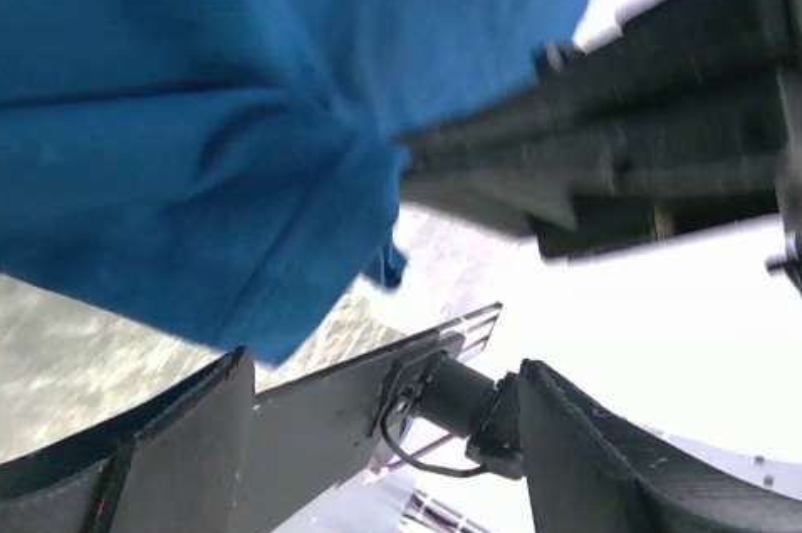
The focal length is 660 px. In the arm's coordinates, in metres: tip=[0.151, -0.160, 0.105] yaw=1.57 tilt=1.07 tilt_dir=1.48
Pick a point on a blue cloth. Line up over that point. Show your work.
Blue cloth: pixel (146, 86)
Where the gripper would land: (107, 227)
Gap right in the image ~ 0.034 m
Gap up in the image ~ 0.019 m
Image right, in the arm's axes = (cos(yaw), sin(yaw)) = (cos(1.57), sin(1.57)) = (0.001, 1.000)
Image up, in the arm's axes = (-sin(yaw), cos(yaw)) = (-1.000, 0.001)
Move = gap right * image right + gap up * image up = 0.034 * (0.001, 1.000) + 0.019 * (-1.000, 0.001) = (-0.019, 0.034) m
New position = tip + move = (0.151, -0.160) + (-0.019, 0.034) = (0.132, -0.126) m
Distance to move = sqrt((-0.019)**2 + 0.034**2) = 0.039 m
Already lined up (within 0.02 m)? 0.039 >= 0.02, so no
